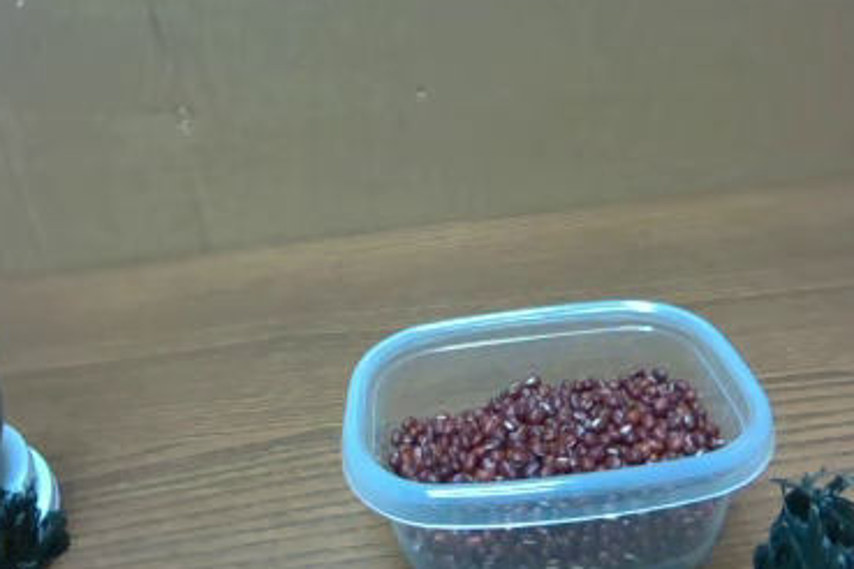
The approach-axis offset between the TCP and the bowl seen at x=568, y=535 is 12.8 centimetres.
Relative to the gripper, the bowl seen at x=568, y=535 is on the right.
